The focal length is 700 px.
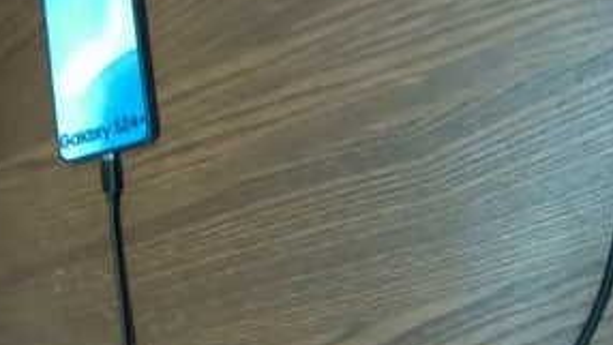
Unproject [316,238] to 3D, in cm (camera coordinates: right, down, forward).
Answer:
(0.6, 3.5, 37.3)

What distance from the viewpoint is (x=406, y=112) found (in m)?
0.351

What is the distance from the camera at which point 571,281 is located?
0.310 m

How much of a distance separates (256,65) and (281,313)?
0.139 m

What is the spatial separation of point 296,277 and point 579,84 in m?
0.176

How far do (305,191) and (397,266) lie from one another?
66 millimetres

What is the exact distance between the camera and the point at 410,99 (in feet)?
1.152

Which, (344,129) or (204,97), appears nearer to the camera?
(344,129)

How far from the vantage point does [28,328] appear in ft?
1.550

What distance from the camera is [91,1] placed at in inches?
17.57

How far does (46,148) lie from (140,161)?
7.9cm

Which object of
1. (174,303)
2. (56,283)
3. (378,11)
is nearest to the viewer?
(378,11)

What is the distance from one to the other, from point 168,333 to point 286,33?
0.188 m

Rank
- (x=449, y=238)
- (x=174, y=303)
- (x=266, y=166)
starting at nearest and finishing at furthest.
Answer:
(x=449, y=238) < (x=266, y=166) < (x=174, y=303)

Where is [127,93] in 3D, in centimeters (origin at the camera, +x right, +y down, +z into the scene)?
(-10.6, -4.7, 42.8)

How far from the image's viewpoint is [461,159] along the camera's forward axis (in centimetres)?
33.7

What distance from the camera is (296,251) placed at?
1.242 ft

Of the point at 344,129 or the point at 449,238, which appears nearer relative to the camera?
the point at 449,238

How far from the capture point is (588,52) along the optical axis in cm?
31.0

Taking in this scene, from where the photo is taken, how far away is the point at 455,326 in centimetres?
33.5

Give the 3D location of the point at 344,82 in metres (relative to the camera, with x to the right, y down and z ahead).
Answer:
(0.021, -0.048, 0.369)

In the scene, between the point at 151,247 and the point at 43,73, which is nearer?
the point at 151,247

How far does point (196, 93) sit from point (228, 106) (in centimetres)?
2.4
